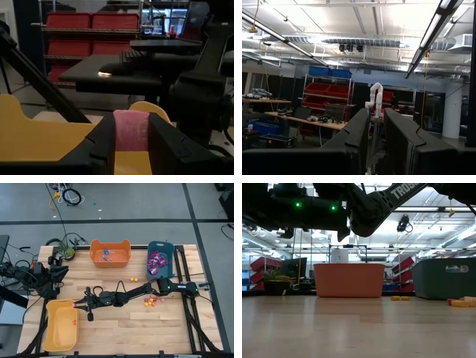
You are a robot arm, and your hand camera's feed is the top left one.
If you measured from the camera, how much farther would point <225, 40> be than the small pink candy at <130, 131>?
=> roughly 27.2 cm
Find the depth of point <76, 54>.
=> roughly 215.9 cm
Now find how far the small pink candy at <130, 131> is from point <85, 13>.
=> roughly 217.6 cm
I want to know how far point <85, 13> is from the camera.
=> roughly 207.5 cm
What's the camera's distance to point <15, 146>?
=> roughly 30.0 cm
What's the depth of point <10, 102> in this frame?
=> roughly 29.3 cm
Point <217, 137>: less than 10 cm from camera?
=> nope
